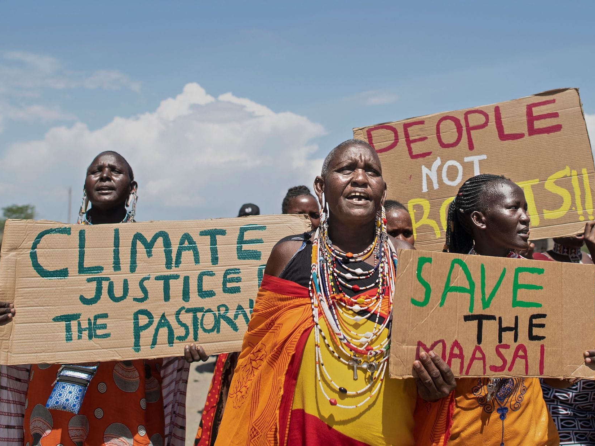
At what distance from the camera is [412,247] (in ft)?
8.38

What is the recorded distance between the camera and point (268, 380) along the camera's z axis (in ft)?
7.42

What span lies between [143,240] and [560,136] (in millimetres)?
2492

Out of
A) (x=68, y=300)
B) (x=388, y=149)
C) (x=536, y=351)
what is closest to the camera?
(x=536, y=351)

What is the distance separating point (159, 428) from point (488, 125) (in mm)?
2665

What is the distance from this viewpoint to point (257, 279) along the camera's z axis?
306cm

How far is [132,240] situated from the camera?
119 inches

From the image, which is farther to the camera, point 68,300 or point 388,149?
point 388,149

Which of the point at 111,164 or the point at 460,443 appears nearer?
the point at 460,443

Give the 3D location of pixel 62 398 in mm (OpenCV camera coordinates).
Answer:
(-1170, 875, 2724)

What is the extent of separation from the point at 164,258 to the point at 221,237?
33 centimetres

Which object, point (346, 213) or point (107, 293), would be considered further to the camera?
point (107, 293)

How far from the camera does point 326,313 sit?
2225 millimetres

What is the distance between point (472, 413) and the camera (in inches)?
85.9

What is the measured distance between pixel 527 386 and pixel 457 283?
0.60m

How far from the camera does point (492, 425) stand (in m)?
2.19

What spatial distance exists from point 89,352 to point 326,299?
1.38m

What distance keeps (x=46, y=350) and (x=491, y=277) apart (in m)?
2.22

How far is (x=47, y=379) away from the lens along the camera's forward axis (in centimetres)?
296

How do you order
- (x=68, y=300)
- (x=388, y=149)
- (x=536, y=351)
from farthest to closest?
(x=388, y=149) → (x=68, y=300) → (x=536, y=351)

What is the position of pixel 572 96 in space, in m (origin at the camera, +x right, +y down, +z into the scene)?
(1.64, -0.75, 3.28)

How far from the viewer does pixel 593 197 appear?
3.14m

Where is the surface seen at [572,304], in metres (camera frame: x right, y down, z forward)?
(1.09, 0.33, 2.19)
